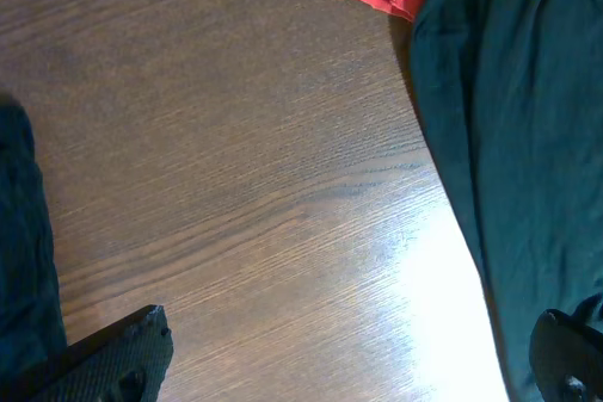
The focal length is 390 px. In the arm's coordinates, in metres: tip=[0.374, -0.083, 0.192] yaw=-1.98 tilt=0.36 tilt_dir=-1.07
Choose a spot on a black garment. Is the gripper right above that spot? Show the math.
Black garment: at (596, 239)
Where the gripper would land: (289, 194)
Error right in the image: about 0.263 m
Error up in the image: about -0.045 m
Image right, in the arm's axes = (cos(yaw), sin(yaw)) = (cos(-1.98), sin(-1.98)) = (-0.398, -0.917)
Image up, in the arm's axes = (-sin(yaw), cos(yaw)) = (0.917, -0.398)
Move = error right * image right + error up * image up = 0.263 * (-0.398, -0.917) + (-0.045) * (0.917, -0.398) = (-0.146, -0.223) m
Target = tip + move = (0.374, -0.083) + (-0.146, -0.223) = (0.228, -0.306) m
Length of the move = sqrt((-0.146)^2 + (-0.223)^2) = 0.267 m
Lined up (within 0.02 m)? 0.267 >= 0.02, so no
